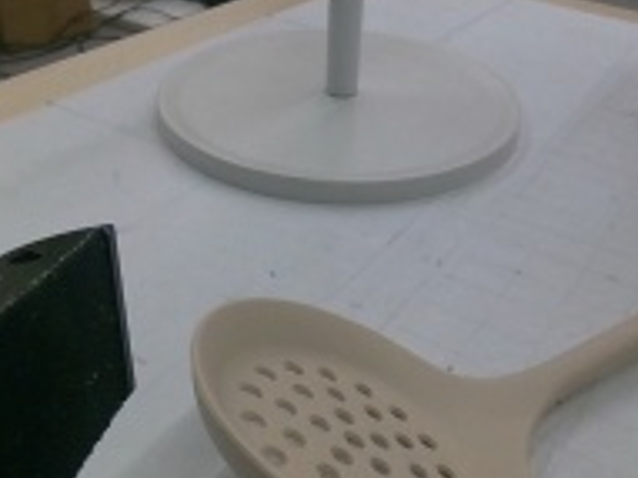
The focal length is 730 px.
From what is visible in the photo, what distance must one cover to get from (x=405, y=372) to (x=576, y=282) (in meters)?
0.101

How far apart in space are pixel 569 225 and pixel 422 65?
6.80 inches

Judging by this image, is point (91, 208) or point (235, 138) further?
point (235, 138)

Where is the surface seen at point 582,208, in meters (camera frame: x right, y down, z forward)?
(0.131, -0.015, 0.347)

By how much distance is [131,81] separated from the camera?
459 millimetres

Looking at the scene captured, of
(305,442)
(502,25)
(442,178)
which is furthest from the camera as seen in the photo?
(502,25)

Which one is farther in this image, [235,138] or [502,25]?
[502,25]

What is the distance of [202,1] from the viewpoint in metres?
2.404

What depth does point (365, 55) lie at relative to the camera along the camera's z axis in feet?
1.549

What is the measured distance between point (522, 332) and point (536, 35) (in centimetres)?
35.6

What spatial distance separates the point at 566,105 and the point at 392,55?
0.386ft

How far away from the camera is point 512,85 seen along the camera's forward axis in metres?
0.470

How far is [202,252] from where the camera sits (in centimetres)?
31.6

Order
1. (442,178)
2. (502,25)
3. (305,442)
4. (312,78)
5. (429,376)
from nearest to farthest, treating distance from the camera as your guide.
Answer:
(305,442)
(429,376)
(442,178)
(312,78)
(502,25)

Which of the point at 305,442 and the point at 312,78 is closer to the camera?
the point at 305,442

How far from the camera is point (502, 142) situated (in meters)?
0.377

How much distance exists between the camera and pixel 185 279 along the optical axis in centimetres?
30.1

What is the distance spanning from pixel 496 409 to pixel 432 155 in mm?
163

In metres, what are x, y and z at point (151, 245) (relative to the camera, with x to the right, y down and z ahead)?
(-0.070, 0.003, 0.319)

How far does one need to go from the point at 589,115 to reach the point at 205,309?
0.281 m

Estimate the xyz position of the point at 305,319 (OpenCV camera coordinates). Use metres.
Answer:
(-0.003, 0.025, 0.232)

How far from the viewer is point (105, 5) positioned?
2.354 meters

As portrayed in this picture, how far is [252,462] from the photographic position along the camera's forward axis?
0.521ft
